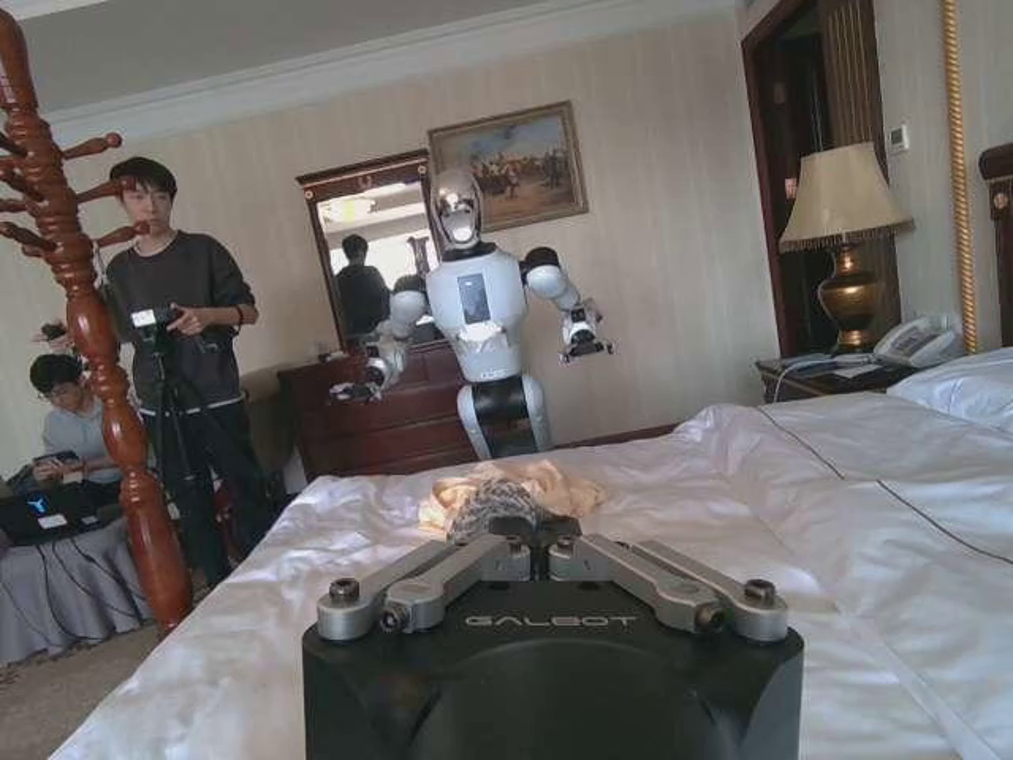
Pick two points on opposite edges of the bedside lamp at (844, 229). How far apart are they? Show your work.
Physical span ≈ 57.9 cm
Edges: (823, 308), (869, 143)
Apparent span = √((869 - 823)² + (308 - 143)²) = 171 px
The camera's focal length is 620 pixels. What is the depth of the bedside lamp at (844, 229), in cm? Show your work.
Distance from the camera = focal length · physical span / apparent span = 620 · 57.9 / 171 = 209.9 cm
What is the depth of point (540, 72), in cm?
340.0
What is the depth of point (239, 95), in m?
3.466
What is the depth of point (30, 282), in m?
3.674
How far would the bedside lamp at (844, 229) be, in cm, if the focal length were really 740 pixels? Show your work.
Distance from the camera = focal length · physical span / apparent span = 740 · 57.9 / 171 = 250.6 cm
